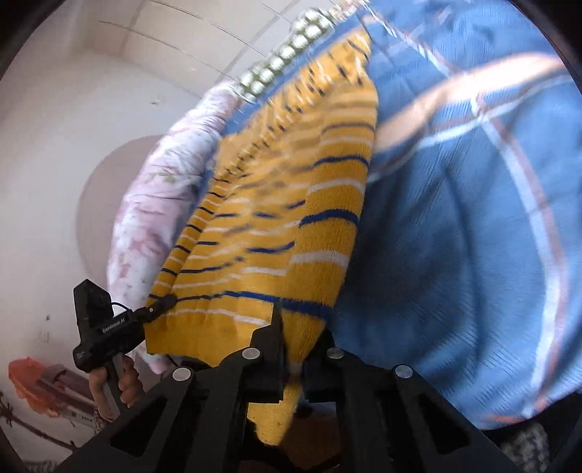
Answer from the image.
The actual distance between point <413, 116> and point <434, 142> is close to 3.3cm.
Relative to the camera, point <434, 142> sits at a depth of 10.5cm.
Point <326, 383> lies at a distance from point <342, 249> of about 5.6cm.
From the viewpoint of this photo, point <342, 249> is 9.6cm away.
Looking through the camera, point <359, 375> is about 6.3cm away.
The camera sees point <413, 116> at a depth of 12.1cm.
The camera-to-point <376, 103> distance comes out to 15.1cm.
